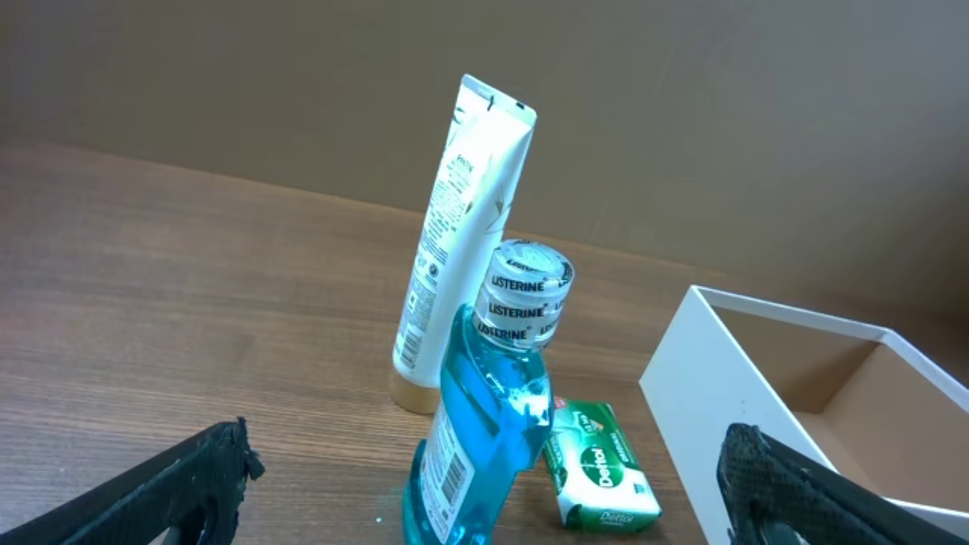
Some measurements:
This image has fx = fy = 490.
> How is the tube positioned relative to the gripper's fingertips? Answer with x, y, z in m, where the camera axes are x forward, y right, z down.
(0.158, 0.005, -0.112)
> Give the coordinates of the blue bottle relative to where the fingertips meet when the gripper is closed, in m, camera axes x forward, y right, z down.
(0.088, 0.004, 0.020)
